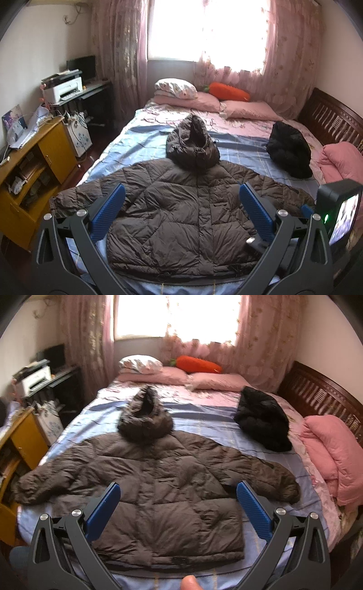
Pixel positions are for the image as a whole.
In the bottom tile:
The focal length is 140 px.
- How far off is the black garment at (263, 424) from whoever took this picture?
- 581 millimetres
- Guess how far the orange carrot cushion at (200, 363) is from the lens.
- 1212 millimetres
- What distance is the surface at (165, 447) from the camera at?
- 519 millimetres
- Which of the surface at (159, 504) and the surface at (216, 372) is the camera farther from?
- the surface at (216, 372)
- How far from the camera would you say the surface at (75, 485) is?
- 345 millimetres
